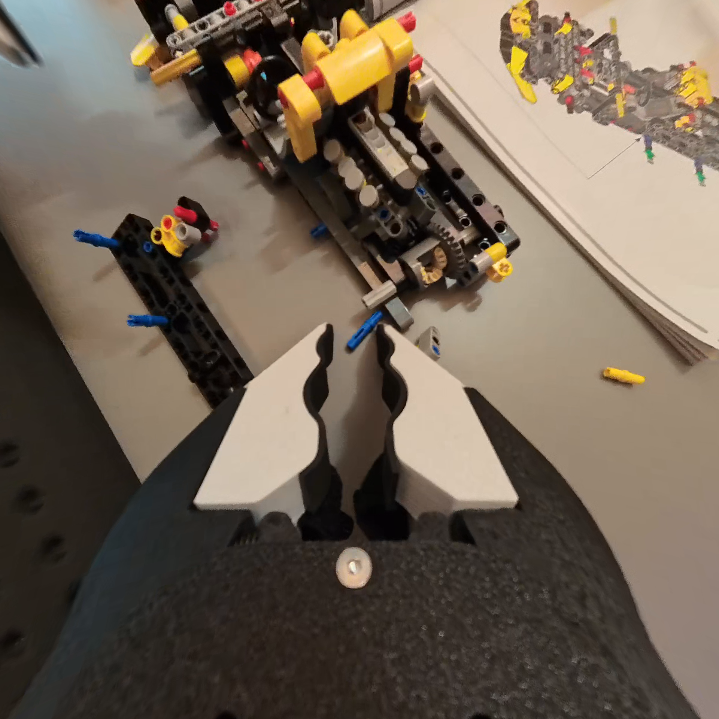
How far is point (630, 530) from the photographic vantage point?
140 millimetres

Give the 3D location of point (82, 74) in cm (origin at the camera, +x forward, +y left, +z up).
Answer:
(17.6, 16.2, 16.6)

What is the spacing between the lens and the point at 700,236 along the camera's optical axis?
16.1 centimetres

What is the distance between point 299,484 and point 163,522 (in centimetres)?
2.7

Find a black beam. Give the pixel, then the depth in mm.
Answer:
(171, 303), 142 mm

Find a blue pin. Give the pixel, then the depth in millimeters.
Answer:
(363, 334), 150 millimeters

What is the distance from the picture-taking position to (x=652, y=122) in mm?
172

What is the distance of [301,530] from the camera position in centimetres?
13.8

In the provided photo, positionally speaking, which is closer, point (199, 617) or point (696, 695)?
point (199, 617)

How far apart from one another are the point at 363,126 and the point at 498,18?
5.80 inches

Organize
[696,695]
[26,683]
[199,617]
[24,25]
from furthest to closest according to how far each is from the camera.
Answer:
[24,25] → [696,695] → [26,683] → [199,617]

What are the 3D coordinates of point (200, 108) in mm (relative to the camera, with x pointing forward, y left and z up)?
(161, 85, 134)

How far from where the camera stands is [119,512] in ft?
0.422

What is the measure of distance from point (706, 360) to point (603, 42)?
19.3 centimetres

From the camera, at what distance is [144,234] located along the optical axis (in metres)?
0.143

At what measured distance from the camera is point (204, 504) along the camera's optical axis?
63 mm

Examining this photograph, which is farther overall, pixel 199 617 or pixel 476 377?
pixel 476 377

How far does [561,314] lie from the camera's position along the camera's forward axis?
15.6 centimetres

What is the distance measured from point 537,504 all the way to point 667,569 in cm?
14.4
